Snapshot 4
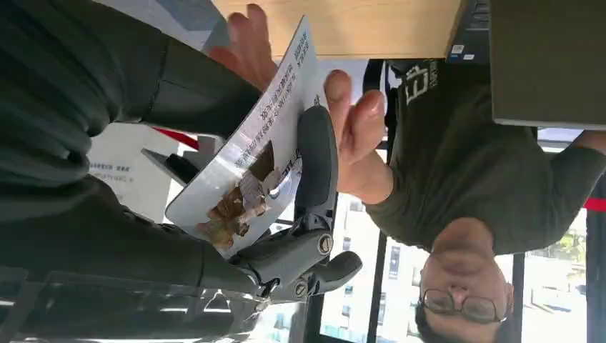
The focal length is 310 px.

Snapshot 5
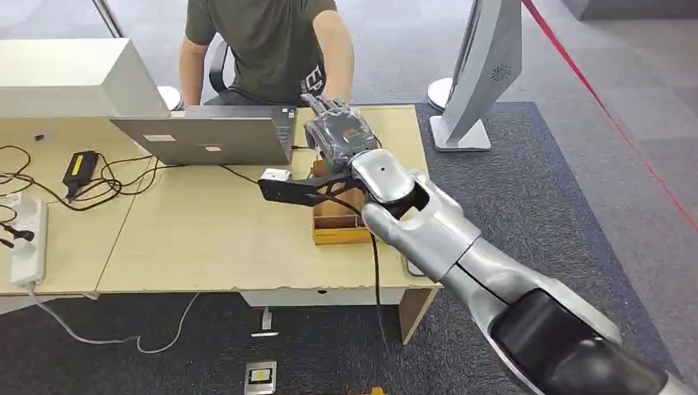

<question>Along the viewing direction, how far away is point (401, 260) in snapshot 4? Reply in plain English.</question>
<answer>Point (401, 260) in snapshot 4 lies at roughly 10.5ft from the camera.</answer>
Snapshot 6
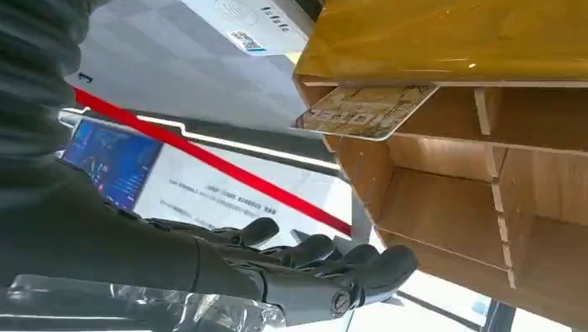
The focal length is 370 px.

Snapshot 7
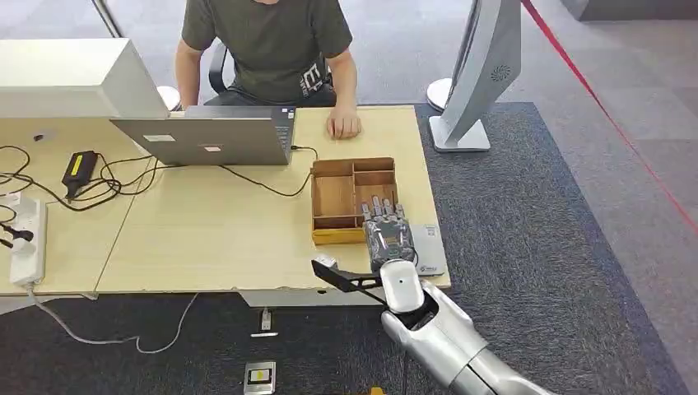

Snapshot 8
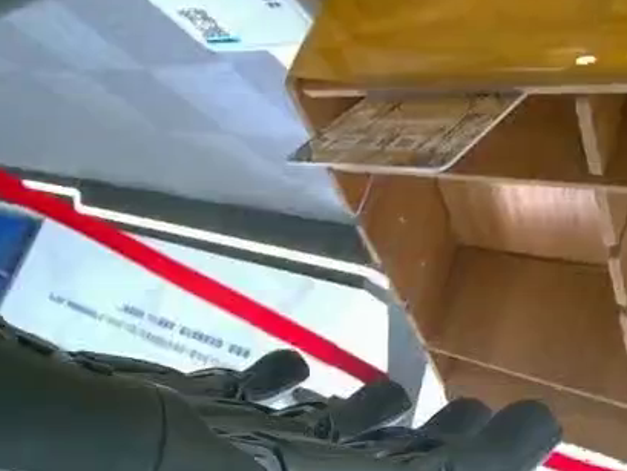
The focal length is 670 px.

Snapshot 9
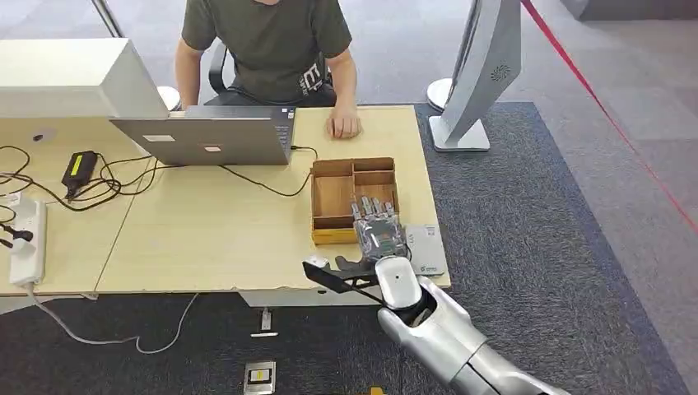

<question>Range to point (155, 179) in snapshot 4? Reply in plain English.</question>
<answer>The distance from the camera to point (155, 179) in snapshot 4 is 10.3ft.</answer>
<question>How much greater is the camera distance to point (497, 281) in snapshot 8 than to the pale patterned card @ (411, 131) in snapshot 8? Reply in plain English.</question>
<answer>The distance from the camera to point (497, 281) in snapshot 8 exceeds that to the pale patterned card @ (411, 131) in snapshot 8 by 0.4ft.</answer>
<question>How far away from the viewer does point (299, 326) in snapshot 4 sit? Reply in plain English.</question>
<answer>The z-distance from the camera to point (299, 326) in snapshot 4 is 10.3ft.</answer>
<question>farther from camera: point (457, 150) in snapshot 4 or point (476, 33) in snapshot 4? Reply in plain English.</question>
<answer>Of the pair point (457, 150) in snapshot 4 and point (476, 33) in snapshot 4, the one farther out is point (457, 150) in snapshot 4.</answer>
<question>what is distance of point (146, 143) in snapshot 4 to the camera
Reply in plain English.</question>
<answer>The z-distance from the camera to point (146, 143) in snapshot 4 is 10.5ft.</answer>
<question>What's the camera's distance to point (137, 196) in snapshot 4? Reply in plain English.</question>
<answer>The range from the camera to point (137, 196) in snapshot 4 is 10.3ft.</answer>
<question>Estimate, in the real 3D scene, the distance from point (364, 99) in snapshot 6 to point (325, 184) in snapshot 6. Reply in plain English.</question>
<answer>The distance separating point (364, 99) in snapshot 6 and point (325, 184) in snapshot 6 is roughly 10.7ft.</answer>
